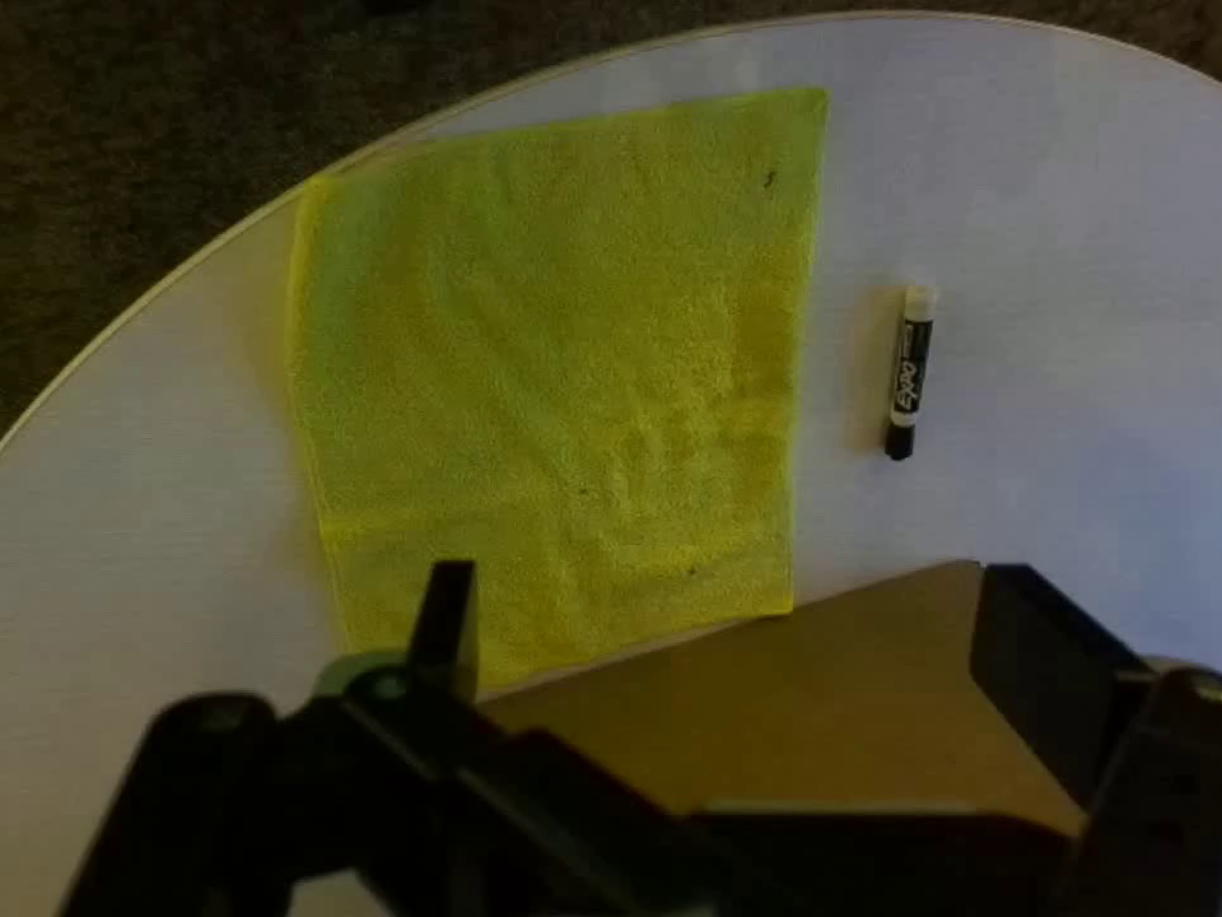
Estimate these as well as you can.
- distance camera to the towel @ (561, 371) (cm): 54.7
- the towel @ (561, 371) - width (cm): 30.7
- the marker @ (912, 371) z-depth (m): 0.605
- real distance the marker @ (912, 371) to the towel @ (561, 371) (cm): 23.4
